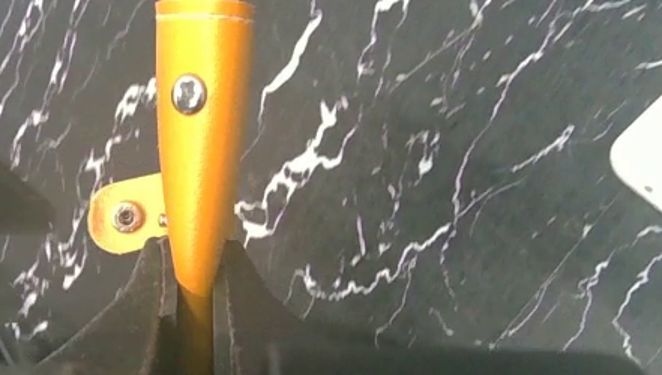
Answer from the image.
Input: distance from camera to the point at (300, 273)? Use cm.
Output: 32.9 cm.
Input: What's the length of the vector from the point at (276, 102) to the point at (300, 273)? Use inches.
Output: 3.5 in.
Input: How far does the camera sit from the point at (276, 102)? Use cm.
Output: 34.4 cm.
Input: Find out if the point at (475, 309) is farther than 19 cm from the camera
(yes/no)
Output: Yes.
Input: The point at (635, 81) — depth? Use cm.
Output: 26.0 cm.
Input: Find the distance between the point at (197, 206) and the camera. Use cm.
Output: 10.6 cm.
